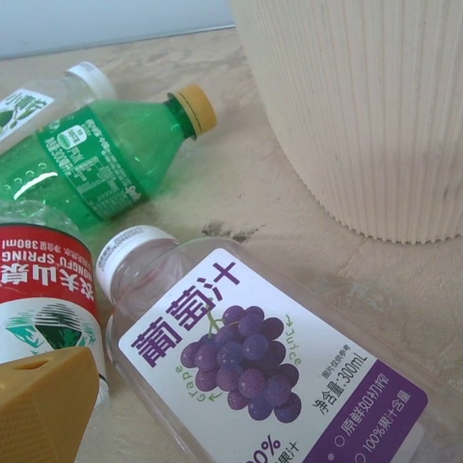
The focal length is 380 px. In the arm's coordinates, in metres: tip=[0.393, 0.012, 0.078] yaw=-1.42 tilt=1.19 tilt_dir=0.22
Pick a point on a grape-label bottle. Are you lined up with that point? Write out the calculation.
Grape-label bottle: pixel (267, 367)
Going straight down, the gripper lands at: (300, 396)
Error right in the image: about -0.010 m
Error up in the image: about 0.010 m
Image right, in the arm's axes = (cos(yaw), sin(yaw)) = (cos(-1.42), sin(-1.42)) = (0.150, -0.989)
Image up, in the arm's axes = (-sin(yaw), cos(yaw)) = (0.989, 0.150)
Move = error right * image right + error up * image up = -0.010 * (0.150, -0.989) + 0.010 * (0.989, 0.150) = (0.008, 0.011) m
New position = tip + move = (0.393, 0.012) + (0.008, 0.011) = (0.401, 0.023) m
Length of the move = sqrt(0.008^2 + 0.011^2) = 0.014 m
Lined up (within 0.02 m)? 0.014 < 0.02, so yes
